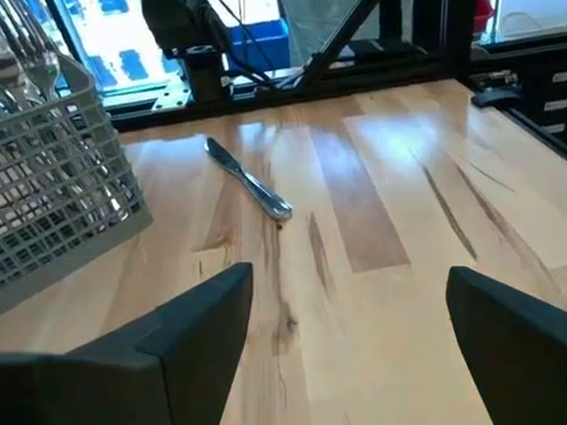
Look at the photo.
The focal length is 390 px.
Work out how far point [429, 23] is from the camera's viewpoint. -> 63.6 cm
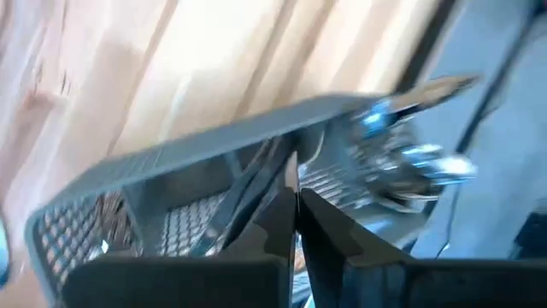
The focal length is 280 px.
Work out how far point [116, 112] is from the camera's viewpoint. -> 30.7 cm
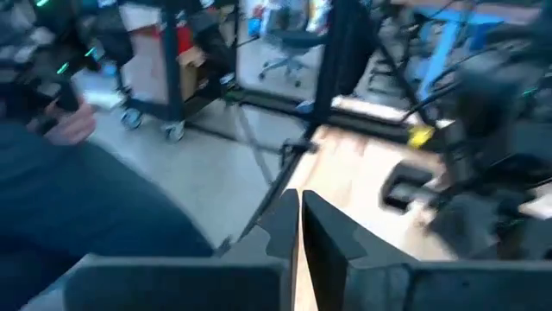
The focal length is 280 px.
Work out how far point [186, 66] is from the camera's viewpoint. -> 161.2 cm
